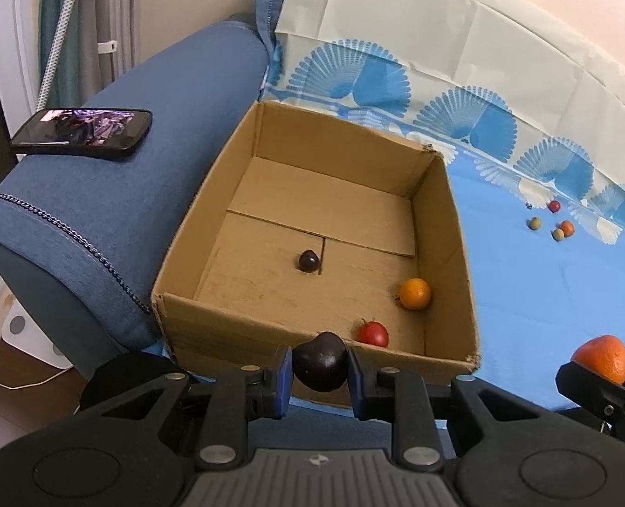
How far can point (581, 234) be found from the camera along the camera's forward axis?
0.679 meters

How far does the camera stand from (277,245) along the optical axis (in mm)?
433

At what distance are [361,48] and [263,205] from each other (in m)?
0.449

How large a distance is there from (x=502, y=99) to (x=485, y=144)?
0.125 m

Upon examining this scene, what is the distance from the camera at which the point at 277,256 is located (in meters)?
0.422

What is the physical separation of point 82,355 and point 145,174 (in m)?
0.227

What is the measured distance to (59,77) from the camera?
23.13 inches

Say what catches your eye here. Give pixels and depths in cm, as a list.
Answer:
- small dark fruit [308, 260]: 40.8 cm
- open cardboard box [220, 327]: 25.9 cm
- red fruit [372, 334]: 35.1 cm
- phone [82, 132]: 27.9 cm
- dark plum [320, 361]: 13.2 cm

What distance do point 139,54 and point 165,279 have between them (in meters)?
0.995

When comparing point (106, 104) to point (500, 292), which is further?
point (500, 292)

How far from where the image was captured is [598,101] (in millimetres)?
605

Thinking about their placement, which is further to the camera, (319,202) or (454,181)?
(454,181)

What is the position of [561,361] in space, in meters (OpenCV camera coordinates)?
(0.399, 0.168, 0.431)

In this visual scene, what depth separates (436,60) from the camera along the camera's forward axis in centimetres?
64.2

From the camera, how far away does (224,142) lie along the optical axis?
0.471 meters

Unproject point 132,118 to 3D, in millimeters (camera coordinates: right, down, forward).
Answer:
(-188, -143, 309)

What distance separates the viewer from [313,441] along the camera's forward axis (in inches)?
12.63

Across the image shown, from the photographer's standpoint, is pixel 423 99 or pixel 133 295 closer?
pixel 133 295
